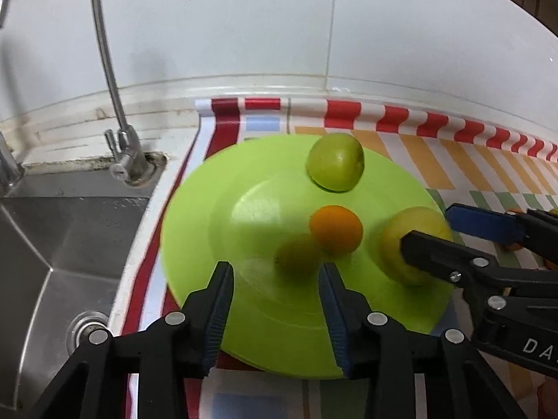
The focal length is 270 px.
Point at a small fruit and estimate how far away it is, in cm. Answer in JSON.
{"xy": [335, 162], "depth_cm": 20.2}
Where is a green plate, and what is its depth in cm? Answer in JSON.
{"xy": [253, 197], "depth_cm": 22.1}
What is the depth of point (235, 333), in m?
0.130
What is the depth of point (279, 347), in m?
0.127
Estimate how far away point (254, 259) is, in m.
0.180
